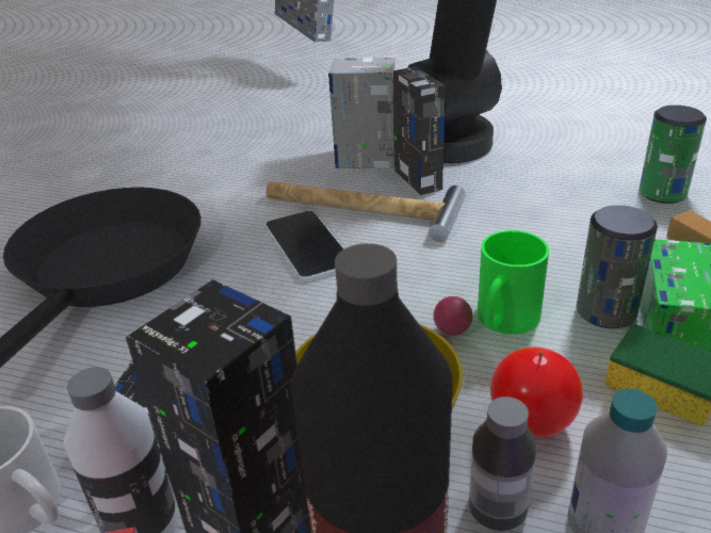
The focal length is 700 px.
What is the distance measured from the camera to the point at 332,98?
1043 millimetres

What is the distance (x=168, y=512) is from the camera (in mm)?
565

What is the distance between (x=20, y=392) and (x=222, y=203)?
1.339 feet

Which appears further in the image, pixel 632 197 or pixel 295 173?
pixel 295 173

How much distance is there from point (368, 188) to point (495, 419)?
59.0 centimetres

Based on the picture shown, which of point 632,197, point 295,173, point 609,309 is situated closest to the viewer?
point 609,309

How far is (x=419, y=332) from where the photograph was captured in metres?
0.359

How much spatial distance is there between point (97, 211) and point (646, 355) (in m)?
0.732

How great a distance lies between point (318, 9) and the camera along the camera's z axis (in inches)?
51.27

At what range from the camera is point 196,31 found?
1.777 meters

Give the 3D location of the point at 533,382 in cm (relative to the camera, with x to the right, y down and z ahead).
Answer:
(15.3, 10.0, 59.9)

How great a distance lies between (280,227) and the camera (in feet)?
3.123

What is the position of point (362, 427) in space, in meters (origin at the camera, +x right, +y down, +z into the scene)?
(0.004, 0.080, 0.345)

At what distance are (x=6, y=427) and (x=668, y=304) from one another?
625 mm

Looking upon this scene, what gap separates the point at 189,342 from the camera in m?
0.418

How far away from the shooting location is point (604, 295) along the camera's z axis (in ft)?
2.402
